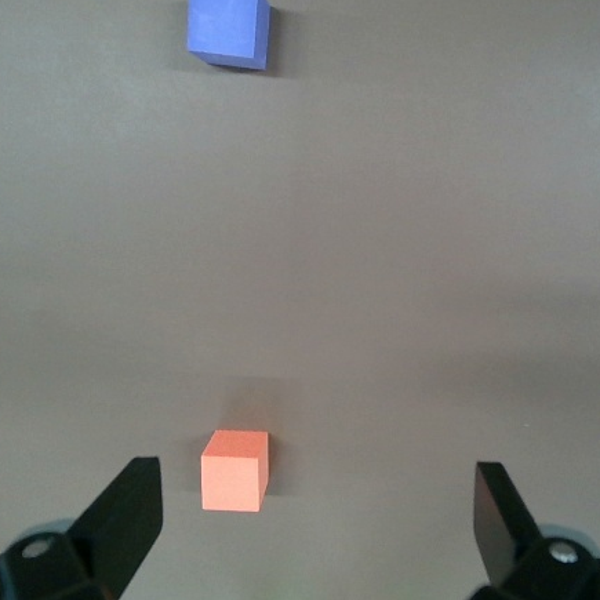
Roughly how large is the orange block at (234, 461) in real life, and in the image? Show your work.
Physical span: about 8.3 cm
Edge pixels: (233, 510), (236, 430)
Span in pixels = sqrt((236 - 233)^2 + (510 - 430)^2) = 80 px
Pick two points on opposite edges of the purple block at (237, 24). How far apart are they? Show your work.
Physical span: about 7.3 cm
Edge pixels: (186, 21), (269, 26)
Span in pixels = sqrt((269 - 186)^2 + (26 - 21)^2) = 83 px
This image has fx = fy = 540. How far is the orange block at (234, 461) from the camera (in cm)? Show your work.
Depth = focal length * physical span / span in pixels = 540 * 8.3 / 80 = 56.0 cm
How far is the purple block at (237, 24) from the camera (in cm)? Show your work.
Depth = focal length * physical span / span in pixels = 540 * 7.3 / 83 = 47.5 cm
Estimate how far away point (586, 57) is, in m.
0.52
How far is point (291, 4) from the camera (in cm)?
51.0
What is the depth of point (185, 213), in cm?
55.0
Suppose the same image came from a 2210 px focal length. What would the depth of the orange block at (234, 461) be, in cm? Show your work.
Depth = focal length * physical span / span in pixels = 2210 * 8.3 / 80 = 229.3 cm
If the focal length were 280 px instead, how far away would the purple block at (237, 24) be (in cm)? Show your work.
Depth = focal length * physical span / span in pixels = 280 * 7.3 / 83 = 24.6 cm
